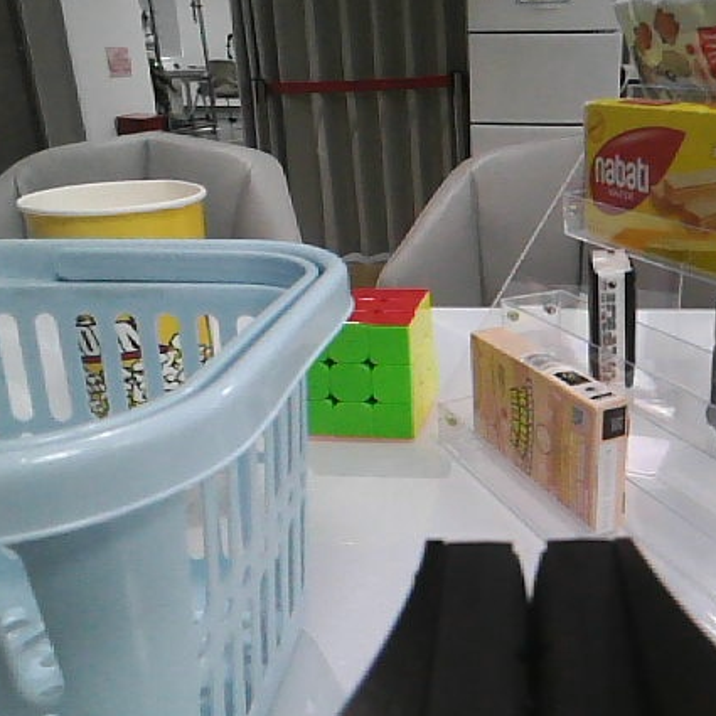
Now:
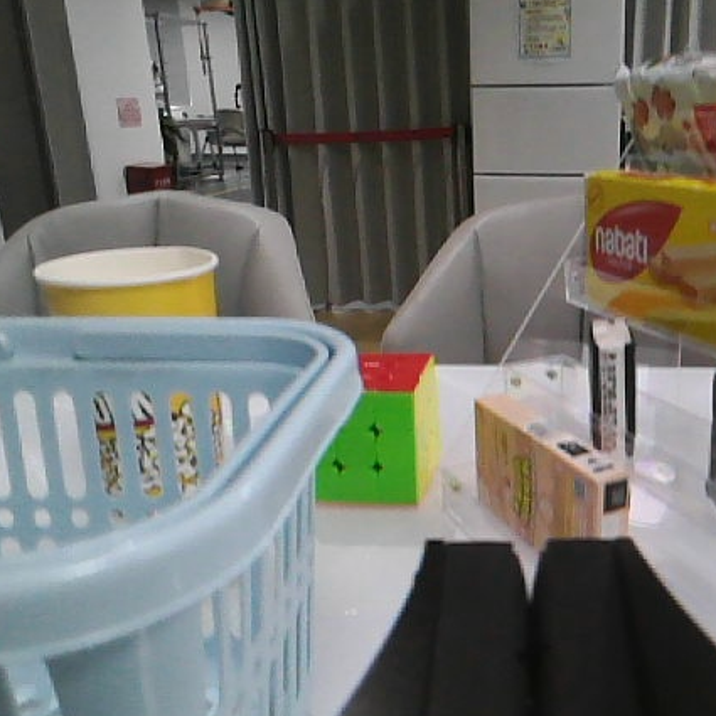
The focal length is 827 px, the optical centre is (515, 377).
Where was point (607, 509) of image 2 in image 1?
[605, 436]
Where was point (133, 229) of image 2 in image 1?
[122, 168]
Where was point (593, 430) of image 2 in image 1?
[592, 361]
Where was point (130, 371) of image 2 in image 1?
[114, 292]
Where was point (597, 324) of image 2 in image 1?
[596, 254]
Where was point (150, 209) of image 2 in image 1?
[139, 149]
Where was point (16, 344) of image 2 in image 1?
out of view
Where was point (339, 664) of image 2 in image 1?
[334, 591]
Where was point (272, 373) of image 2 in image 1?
[259, 290]
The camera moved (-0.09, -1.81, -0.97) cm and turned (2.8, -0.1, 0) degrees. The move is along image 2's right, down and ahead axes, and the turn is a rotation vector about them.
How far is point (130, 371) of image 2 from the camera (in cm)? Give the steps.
Same point in image 1: (114, 292)
Lens distortion: small
Corrected for the turn = (114, 292) rotated by (-2.8, 0.1, 0) degrees = (117, 333)
Shift in y = 333 - 371 = -38 px
Pixels from centre = 333 - 377 = -44 px
Depth = (focal length * move down - pixels from centre * move ahead) / shift = (827 * (-1.81) - (-44) * (-0.97)) / (-38) = (-1496.87 - 42.68) / (-38) = -1539.55 / (-38) = 40.5 cm
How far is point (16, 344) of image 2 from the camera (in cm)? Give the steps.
Same point in image 1: out of view, so can't triangulate
Depth ~ 40.7 cm
